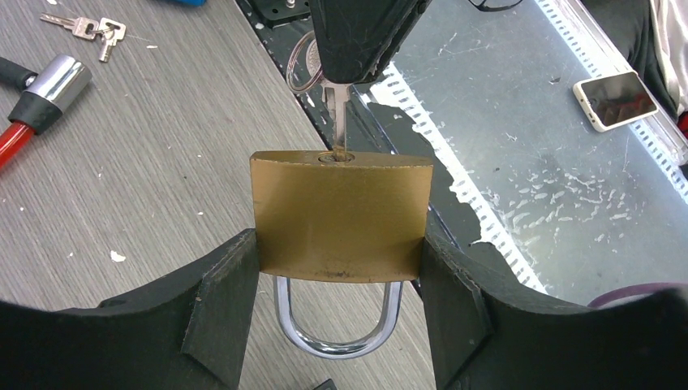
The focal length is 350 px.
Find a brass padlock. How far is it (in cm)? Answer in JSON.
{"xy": [340, 211], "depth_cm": 12.8}
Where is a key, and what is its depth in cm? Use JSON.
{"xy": [82, 26], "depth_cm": 28.7}
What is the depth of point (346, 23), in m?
0.099
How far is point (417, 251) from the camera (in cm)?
13.6
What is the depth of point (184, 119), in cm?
29.5
